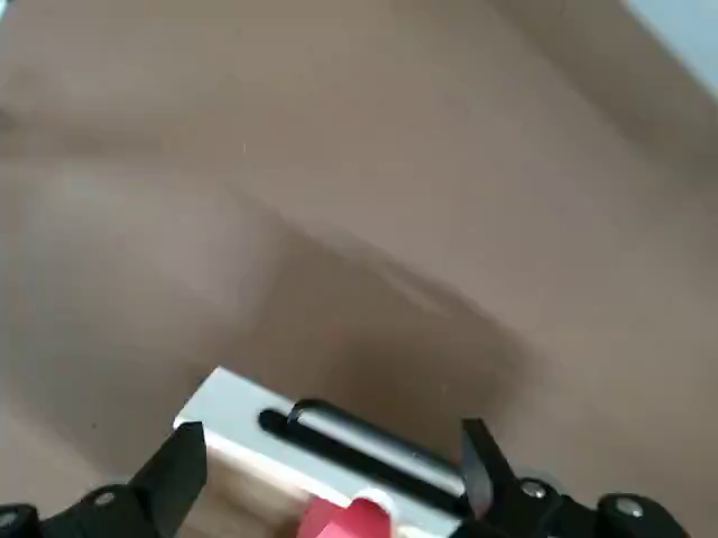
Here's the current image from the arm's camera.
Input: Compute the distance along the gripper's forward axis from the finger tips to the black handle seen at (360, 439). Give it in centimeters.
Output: Around 17.8 cm to go.
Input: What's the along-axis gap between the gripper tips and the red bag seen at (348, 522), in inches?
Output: Approximately 5.8 in.
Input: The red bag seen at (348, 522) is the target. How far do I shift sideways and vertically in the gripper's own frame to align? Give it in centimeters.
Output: You'd move 0.1 cm left and 15.0 cm down.
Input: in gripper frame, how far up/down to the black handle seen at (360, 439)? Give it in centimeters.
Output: Go 10.1 cm down.
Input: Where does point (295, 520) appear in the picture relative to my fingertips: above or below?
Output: In the picture, point (295, 520) is below the fingertips.
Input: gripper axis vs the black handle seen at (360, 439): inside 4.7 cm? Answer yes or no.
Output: No.
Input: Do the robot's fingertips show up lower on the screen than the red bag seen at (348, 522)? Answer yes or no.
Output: No.
